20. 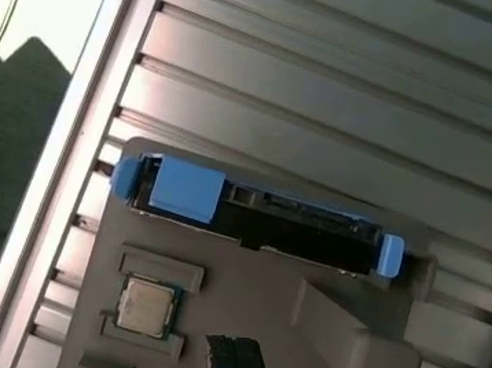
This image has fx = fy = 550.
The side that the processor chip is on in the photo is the left.
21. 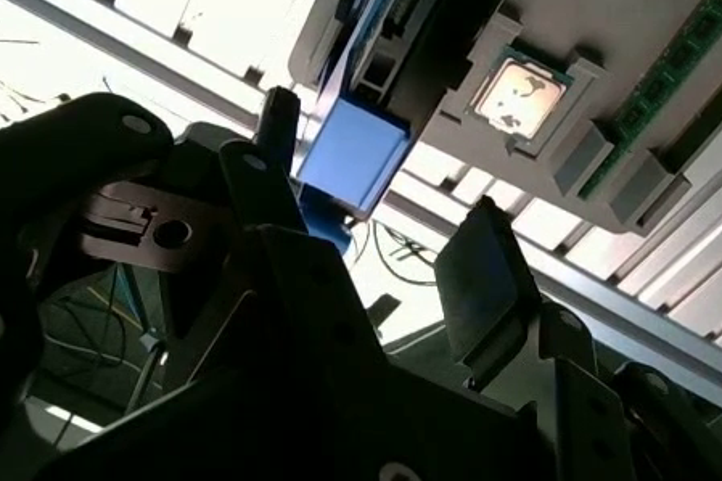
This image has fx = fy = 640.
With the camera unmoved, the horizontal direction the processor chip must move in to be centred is left.
